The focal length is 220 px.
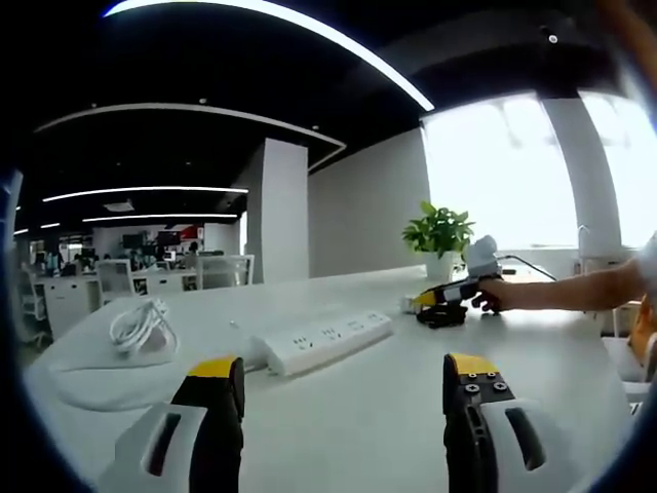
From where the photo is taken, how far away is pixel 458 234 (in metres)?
0.859

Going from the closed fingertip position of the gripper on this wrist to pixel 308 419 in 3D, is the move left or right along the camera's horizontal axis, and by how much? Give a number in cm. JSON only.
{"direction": "left", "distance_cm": 2.2}

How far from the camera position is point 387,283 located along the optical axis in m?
0.862

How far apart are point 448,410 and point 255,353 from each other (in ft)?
0.868

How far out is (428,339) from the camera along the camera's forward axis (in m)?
0.295

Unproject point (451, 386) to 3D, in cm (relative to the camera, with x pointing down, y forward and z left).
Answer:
(5.5, 7.3, -4.9)

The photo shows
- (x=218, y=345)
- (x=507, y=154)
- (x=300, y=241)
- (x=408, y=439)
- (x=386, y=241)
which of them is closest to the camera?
(x=408, y=439)

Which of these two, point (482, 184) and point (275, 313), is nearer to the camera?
point (275, 313)

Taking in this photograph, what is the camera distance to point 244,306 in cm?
53.9

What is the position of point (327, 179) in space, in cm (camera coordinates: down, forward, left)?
(-133.9, 346.5, 17.4)

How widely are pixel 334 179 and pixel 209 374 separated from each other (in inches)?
139.76

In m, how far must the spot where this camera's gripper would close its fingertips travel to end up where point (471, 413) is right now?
0.089

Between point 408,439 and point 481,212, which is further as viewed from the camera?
point 481,212

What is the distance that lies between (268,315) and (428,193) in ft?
7.772

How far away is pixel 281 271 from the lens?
2913mm

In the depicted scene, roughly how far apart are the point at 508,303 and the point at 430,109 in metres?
2.526

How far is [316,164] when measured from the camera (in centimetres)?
339.7

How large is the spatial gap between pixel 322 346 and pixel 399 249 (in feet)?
8.167

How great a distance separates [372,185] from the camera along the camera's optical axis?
284.4 cm

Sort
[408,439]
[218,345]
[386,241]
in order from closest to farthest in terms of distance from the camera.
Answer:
[408,439]
[218,345]
[386,241]

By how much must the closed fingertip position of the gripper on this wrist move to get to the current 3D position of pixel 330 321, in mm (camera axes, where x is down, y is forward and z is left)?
(43, 189, 10)

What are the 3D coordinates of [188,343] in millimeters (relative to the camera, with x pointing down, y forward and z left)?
(137, 271, 244)

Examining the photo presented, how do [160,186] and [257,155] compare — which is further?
[160,186]

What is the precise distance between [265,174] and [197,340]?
278.6 cm

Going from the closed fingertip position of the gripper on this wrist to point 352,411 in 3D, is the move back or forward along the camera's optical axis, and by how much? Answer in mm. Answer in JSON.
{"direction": "forward", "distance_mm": 30}

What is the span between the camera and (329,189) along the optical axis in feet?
11.360

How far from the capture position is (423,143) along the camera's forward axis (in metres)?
2.251
